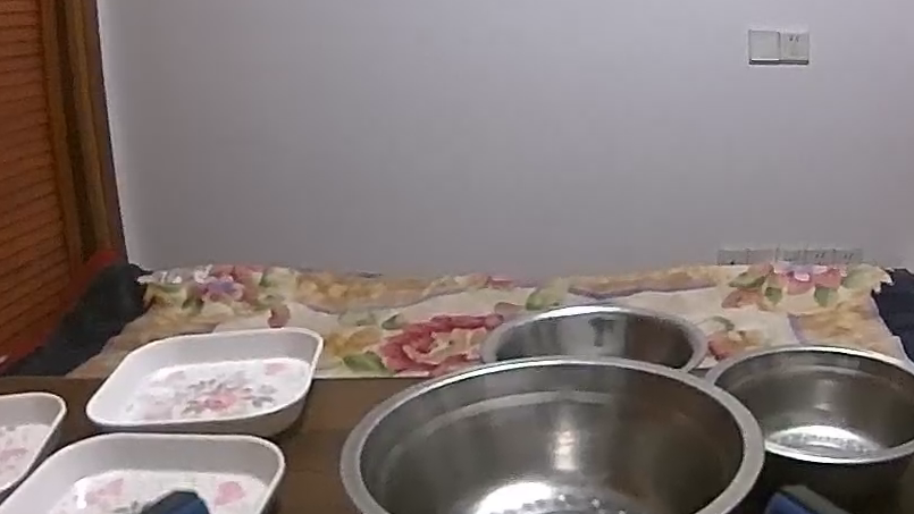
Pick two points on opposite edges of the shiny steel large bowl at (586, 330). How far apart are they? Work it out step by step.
Physical span ≈ 13.1 cm
Opposite edges: (492, 332), (706, 339)
Apparent span = √((706 - 492)² + (339 - 332)²) = 214 px
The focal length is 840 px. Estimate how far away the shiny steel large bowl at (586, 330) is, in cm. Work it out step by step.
Depth = focal length × physical span / apparent span = 840 × 13.1 / 214 = 51.4 cm
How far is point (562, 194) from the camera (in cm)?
226.8
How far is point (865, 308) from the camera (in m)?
1.324
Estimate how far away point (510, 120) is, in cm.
222.6
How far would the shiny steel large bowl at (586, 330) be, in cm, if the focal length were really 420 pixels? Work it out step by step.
Depth = focal length × physical span / apparent span = 420 × 13.1 / 214 = 25.7 cm
